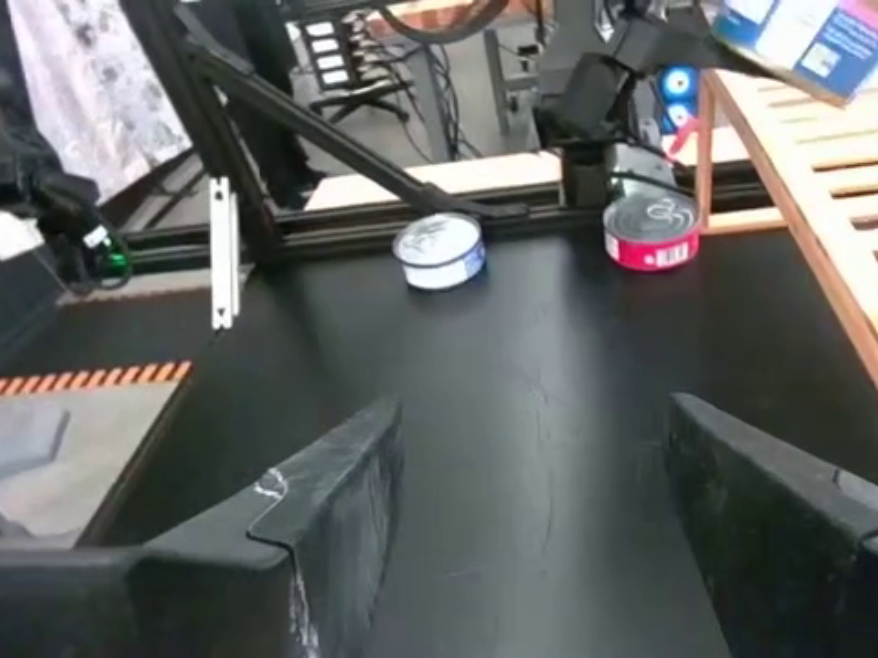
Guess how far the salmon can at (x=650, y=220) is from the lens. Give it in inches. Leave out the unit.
21.8
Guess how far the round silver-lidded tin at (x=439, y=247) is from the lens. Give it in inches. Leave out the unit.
22.3
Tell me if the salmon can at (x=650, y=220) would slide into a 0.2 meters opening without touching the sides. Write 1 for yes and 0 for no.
1
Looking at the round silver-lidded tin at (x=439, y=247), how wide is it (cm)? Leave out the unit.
7.8
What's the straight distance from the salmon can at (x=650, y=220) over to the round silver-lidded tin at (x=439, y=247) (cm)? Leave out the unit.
19.9
